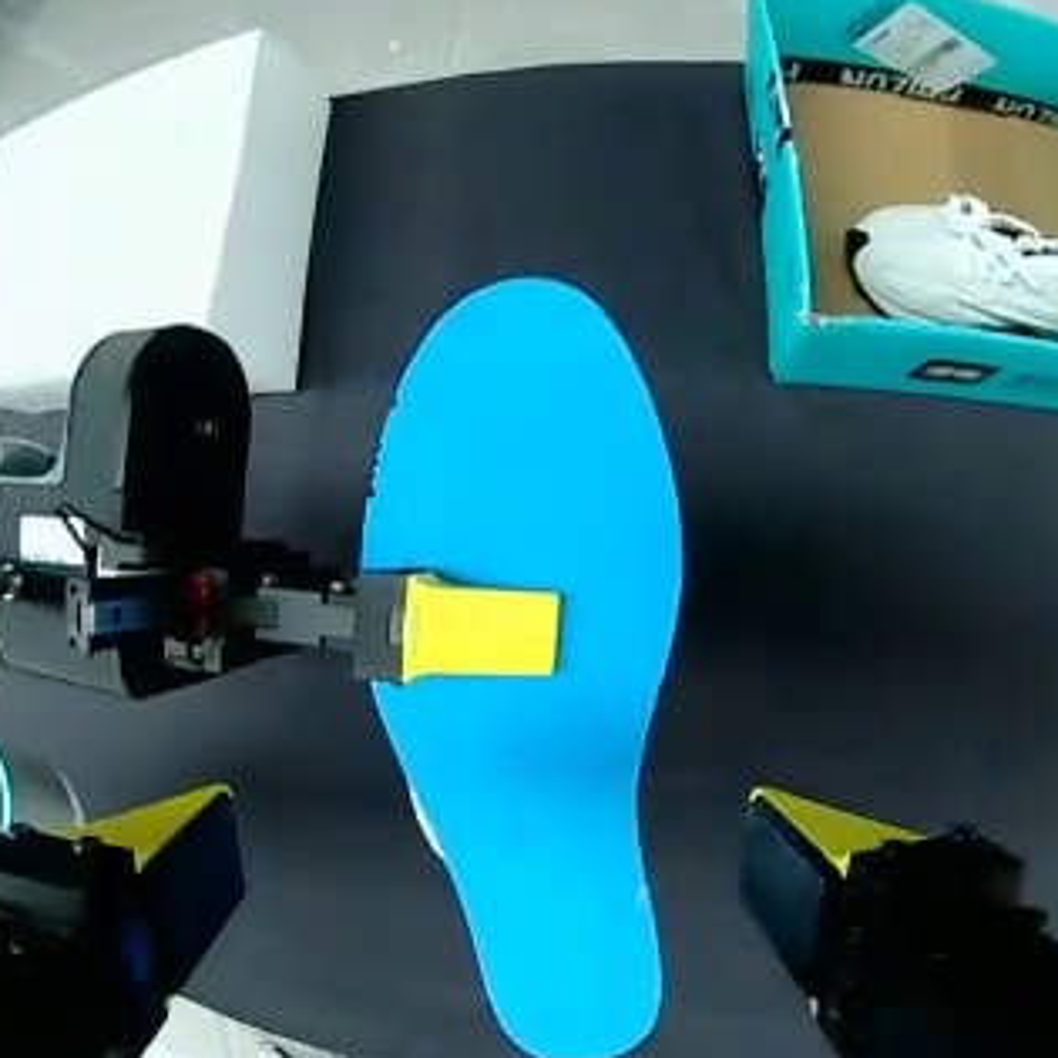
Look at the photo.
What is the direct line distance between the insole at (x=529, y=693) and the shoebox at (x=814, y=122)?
556 mm
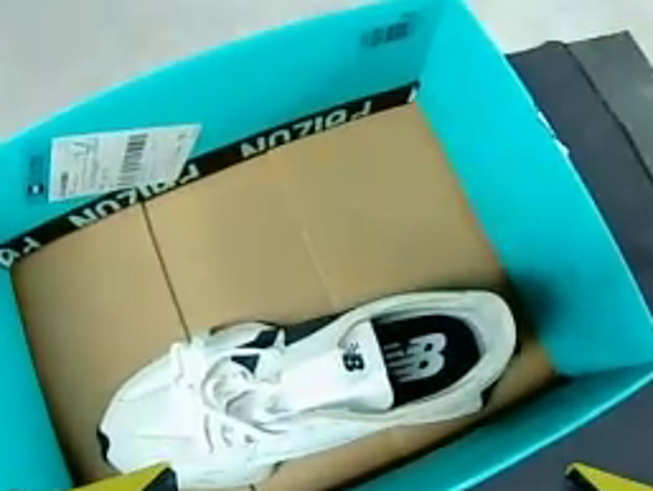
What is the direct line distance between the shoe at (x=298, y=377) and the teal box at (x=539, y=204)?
188 mm
